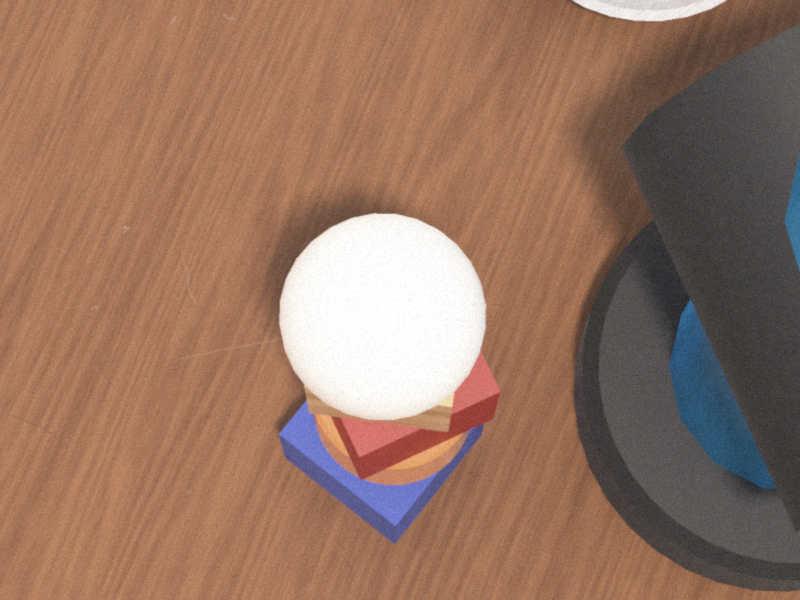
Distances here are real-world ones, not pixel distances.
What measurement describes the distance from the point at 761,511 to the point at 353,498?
0.105 meters

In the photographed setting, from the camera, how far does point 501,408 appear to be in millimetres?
636

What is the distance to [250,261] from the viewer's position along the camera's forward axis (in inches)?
25.40

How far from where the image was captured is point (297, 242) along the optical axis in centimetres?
64.6

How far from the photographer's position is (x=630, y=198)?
650 millimetres

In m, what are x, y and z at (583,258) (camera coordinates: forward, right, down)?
(0.646, 0.051, -0.012)

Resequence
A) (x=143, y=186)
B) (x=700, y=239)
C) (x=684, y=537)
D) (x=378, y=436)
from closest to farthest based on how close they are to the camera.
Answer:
(x=700, y=239)
(x=378, y=436)
(x=684, y=537)
(x=143, y=186)

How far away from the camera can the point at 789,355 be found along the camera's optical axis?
0.461 metres

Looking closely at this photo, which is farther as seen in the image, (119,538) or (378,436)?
(119,538)

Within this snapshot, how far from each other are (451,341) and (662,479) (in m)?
0.147

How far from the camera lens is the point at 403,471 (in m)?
0.571

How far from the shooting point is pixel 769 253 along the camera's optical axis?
1.512 feet

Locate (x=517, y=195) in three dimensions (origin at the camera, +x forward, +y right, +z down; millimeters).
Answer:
(650, 33, -29)

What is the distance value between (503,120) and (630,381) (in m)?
0.094

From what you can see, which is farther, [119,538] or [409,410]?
[119,538]

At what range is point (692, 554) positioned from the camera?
0.598 metres

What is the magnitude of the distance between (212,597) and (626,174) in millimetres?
164
